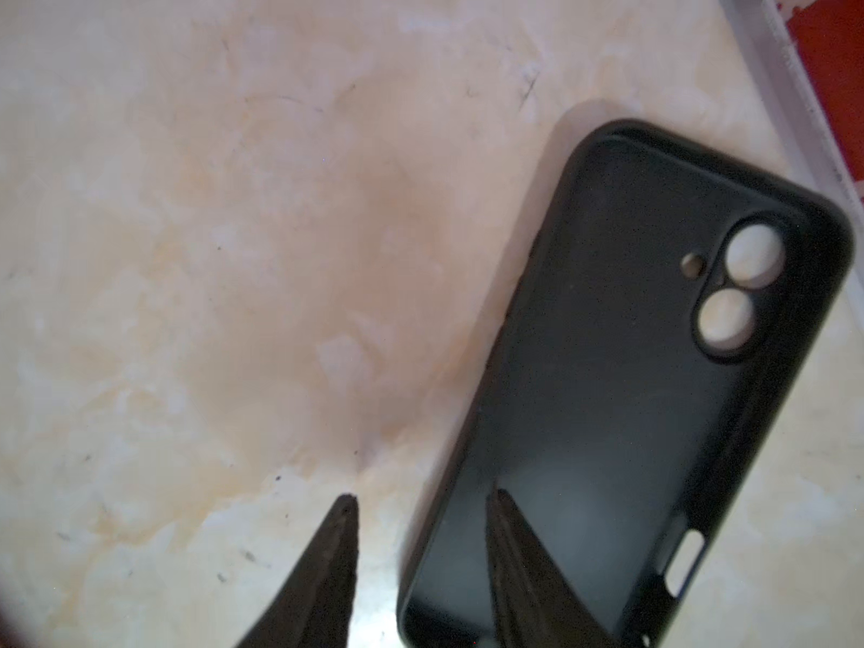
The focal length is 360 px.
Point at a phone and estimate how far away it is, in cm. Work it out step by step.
Pixel: (690, 260)
Edge pixels: (486, 366), (745, 474)
Size in pixels = sqrt((745 - 486)^2 + (474 - 366)^2) = 281 px
Physical size: about 8.2 cm
Distance = focal length * physical size / size in pixels = 360 * 8.2 / 281 = 10.5 cm
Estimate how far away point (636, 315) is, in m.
0.104
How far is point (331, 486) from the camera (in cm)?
11.1
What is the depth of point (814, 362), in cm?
10.7
